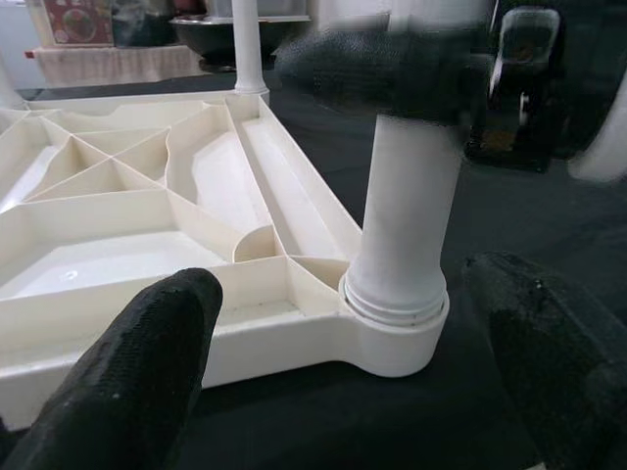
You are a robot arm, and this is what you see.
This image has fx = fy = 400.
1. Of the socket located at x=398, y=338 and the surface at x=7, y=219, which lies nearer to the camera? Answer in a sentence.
The socket located at x=398, y=338 is nearer.
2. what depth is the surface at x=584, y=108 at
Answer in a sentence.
It's roughly 11 cm from the lens.
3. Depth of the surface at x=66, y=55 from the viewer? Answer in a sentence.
I'd say 105 cm.
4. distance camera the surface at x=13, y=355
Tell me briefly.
17 cm from the camera.
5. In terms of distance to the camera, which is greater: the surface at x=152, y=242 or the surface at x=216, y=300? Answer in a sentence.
I think the surface at x=152, y=242.
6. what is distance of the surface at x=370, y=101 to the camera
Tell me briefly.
Roughly 12 cm from the viewpoint.
